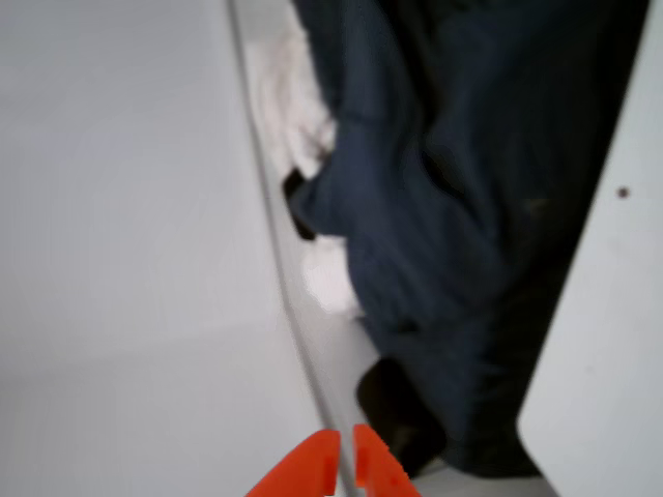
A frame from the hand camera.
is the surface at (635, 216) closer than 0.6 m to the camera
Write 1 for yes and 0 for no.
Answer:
1
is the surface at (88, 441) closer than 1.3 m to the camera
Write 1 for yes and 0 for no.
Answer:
1
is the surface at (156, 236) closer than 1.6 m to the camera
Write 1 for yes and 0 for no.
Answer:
1
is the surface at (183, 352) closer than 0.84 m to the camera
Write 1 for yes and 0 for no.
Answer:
0
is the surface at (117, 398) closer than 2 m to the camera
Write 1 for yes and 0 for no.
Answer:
1
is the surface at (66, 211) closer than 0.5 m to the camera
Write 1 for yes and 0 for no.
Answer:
0
